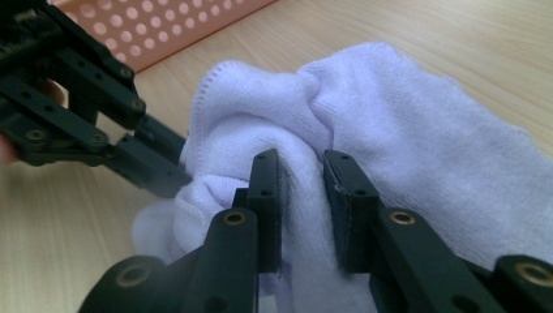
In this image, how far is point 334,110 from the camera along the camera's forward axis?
0.119m

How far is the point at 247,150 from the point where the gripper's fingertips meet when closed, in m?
0.022

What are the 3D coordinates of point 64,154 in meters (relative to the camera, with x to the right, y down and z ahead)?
(-0.099, -0.001, 0.131)

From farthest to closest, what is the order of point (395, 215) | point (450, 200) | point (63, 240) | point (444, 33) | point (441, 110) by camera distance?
1. point (444, 33)
2. point (63, 240)
3. point (441, 110)
4. point (450, 200)
5. point (395, 215)

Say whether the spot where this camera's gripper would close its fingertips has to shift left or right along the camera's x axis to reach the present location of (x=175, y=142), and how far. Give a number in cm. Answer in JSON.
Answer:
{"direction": "left", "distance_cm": 6.7}

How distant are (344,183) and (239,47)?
24.3 centimetres

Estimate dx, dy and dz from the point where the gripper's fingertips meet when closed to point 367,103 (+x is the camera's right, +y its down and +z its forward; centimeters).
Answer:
(3.3, -3.0, 1.6)

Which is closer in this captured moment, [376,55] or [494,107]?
[376,55]

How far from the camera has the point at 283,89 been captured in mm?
114

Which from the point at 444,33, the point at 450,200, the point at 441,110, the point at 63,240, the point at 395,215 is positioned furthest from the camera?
the point at 444,33

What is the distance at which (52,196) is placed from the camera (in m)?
0.212

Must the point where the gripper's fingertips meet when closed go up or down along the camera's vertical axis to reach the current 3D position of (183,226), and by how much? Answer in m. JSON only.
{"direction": "down", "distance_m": 0.022}

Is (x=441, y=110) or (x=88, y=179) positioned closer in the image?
(x=441, y=110)

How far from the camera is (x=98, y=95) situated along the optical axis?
15.3 cm

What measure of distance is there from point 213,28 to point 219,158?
234 mm

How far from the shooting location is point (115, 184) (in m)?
0.208

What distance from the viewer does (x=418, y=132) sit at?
0.120m

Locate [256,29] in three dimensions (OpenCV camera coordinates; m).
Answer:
(-0.021, -0.135, 0.301)

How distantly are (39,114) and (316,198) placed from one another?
0.125 meters

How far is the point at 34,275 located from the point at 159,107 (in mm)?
147

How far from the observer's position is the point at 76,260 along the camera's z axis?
178mm

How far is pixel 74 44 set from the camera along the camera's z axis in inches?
6.00

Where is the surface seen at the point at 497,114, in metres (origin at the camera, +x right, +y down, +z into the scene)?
(0.151, -0.029, 0.191)

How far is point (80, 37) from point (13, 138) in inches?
2.52

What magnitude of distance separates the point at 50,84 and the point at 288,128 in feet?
0.448

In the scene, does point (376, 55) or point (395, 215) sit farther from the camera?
point (376, 55)

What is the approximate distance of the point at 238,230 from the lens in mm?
65
